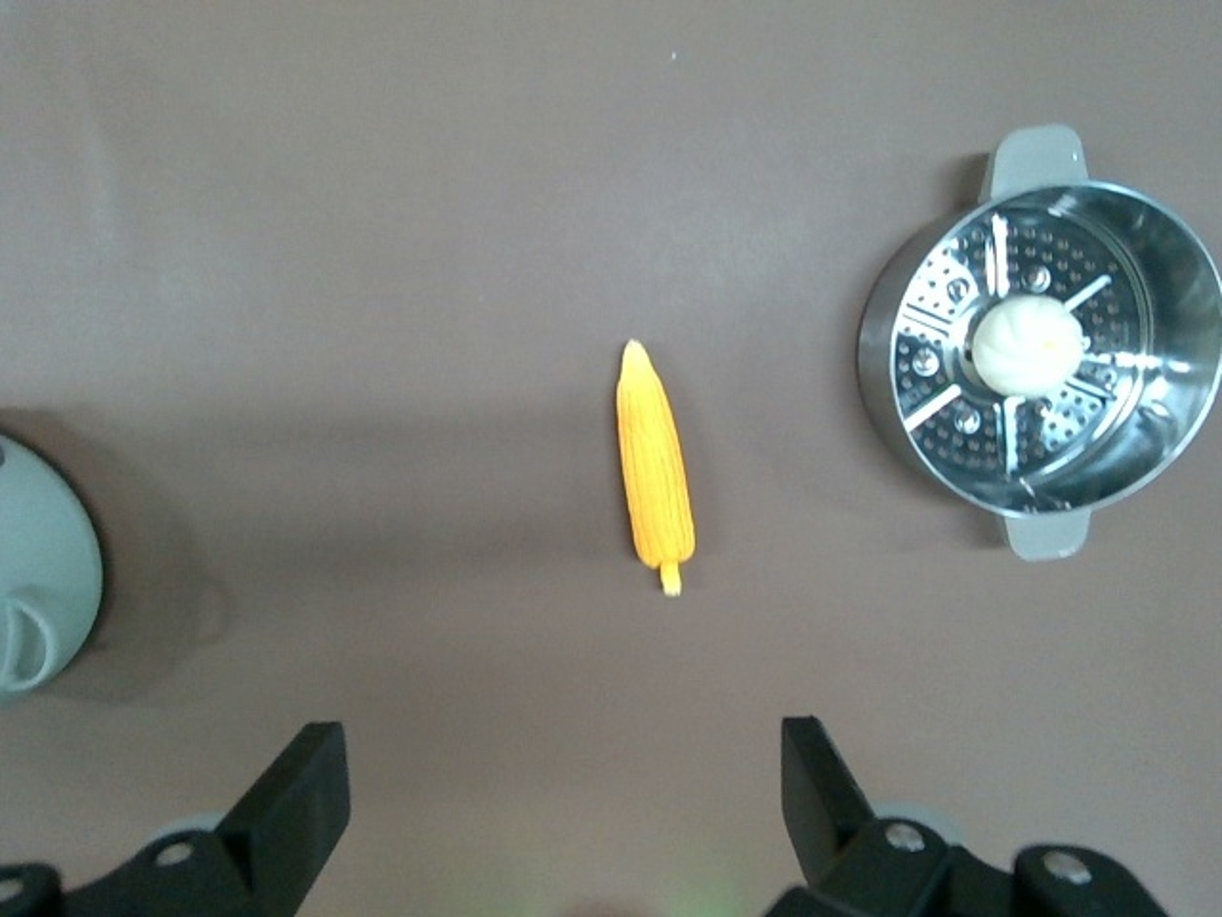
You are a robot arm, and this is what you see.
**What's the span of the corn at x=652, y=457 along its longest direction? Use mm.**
I'd put the corn at x=652, y=457 at 209 mm.

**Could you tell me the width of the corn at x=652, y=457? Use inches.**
1.9 in wide.

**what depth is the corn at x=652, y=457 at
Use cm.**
The camera is 57.9 cm from the corn at x=652, y=457.

